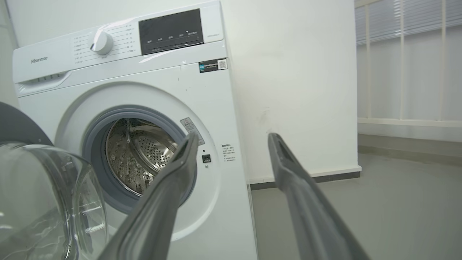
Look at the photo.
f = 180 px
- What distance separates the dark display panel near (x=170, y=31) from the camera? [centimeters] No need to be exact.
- About 41 centimeters.
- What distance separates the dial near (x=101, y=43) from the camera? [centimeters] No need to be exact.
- About 41 centimeters.
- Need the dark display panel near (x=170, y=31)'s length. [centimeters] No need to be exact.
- About 15 centimeters.
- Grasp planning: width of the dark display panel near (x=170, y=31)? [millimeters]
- About 80 millimeters.
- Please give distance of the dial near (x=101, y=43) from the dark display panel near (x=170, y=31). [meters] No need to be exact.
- About 0.17 meters.
